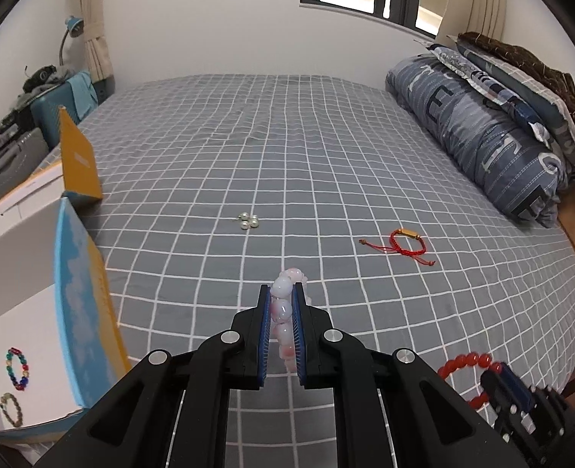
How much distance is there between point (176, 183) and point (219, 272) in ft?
0.749

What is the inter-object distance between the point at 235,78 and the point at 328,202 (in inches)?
32.56

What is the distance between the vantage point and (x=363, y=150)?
0.570 m

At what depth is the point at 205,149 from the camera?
49.9cm

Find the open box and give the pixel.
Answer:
(27, 330)

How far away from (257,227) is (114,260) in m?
0.217

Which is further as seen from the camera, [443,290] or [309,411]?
[443,290]

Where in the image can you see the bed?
[281,147]

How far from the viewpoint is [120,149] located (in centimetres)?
50.2

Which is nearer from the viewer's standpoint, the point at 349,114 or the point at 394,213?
the point at 394,213

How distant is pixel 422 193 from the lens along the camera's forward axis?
449 millimetres

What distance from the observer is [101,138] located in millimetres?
554

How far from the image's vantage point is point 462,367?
19.8 centimetres

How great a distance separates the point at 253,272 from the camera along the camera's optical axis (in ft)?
0.910

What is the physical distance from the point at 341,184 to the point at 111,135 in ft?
2.415

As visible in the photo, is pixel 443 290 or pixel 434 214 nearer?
pixel 443 290

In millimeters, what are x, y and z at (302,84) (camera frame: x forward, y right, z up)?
(848, 68, 633)

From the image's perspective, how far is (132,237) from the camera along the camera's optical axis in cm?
29.3

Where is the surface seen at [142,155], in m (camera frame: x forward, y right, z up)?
(0.479, -0.359, 0.198)
